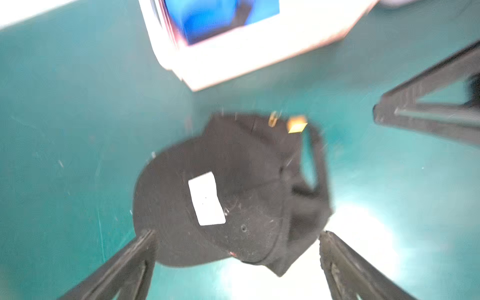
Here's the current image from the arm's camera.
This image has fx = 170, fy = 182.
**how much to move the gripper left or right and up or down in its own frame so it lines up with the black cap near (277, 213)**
right by 0.041 metres and down by 0.046 metres

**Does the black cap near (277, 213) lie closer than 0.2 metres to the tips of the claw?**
yes

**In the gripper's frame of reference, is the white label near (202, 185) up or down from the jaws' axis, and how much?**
down by 0.038 metres

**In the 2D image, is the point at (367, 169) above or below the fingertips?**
above

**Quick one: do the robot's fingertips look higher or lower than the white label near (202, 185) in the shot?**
lower

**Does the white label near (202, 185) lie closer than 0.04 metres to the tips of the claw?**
no

